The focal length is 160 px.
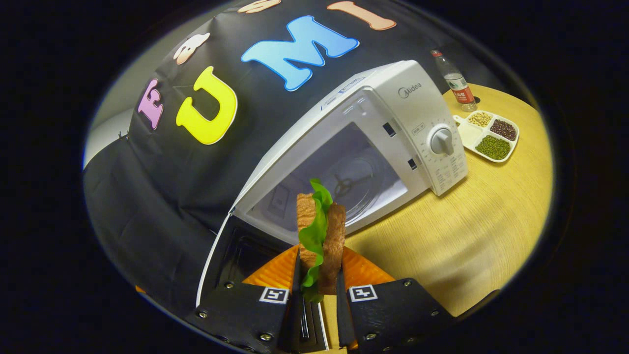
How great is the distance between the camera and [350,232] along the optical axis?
31.5 cm

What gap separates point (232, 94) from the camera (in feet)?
1.358

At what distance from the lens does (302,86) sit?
0.429 m

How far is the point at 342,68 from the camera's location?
39.1cm

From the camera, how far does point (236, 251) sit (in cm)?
19.3

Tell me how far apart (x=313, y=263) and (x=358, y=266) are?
34 millimetres

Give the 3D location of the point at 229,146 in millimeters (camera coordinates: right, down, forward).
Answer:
(-330, -146, 526)

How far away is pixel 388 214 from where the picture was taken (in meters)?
0.289

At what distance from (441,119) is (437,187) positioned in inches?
5.05

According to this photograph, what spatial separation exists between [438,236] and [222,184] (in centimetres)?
75.1

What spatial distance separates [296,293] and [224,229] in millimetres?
185

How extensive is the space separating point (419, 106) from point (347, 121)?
9.0cm

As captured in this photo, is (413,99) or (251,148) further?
(251,148)

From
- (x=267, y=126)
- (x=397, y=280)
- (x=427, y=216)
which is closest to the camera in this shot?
(x=397, y=280)

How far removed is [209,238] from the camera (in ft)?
2.530

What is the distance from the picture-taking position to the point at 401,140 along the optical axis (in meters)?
0.172

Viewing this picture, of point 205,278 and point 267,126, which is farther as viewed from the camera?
point 267,126

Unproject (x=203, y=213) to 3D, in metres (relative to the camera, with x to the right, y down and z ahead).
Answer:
(-0.613, 0.205, 0.685)

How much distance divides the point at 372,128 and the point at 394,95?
52 millimetres

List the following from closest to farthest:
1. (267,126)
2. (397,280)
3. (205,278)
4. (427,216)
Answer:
(397,280) < (205,278) < (427,216) < (267,126)

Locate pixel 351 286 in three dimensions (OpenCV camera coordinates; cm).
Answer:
(2.1, 7.1, 7.2)

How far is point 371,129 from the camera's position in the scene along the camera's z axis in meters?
0.164

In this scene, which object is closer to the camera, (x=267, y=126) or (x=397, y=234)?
(x=397, y=234)
